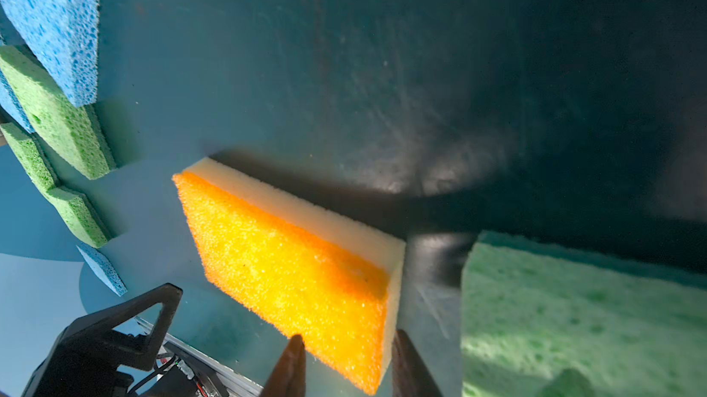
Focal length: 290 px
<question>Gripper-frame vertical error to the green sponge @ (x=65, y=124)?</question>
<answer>The TCP, moving up or down in the gripper's own frame to center on the green sponge @ (x=65, y=124), needs to go 2.7 centimetres up.</answer>
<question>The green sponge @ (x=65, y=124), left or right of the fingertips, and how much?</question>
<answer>I'd say 20.5 centimetres left.</answer>
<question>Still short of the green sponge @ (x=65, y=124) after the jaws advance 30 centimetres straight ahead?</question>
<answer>no</answer>
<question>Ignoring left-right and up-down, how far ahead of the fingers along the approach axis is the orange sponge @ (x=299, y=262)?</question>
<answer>I'd say 2.5 centimetres.</answer>
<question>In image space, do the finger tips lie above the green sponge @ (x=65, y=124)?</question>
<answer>No.</answer>
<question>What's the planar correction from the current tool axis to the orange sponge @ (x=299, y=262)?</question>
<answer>1.6 centimetres left and 1.2 centimetres up in the gripper's own frame.</answer>
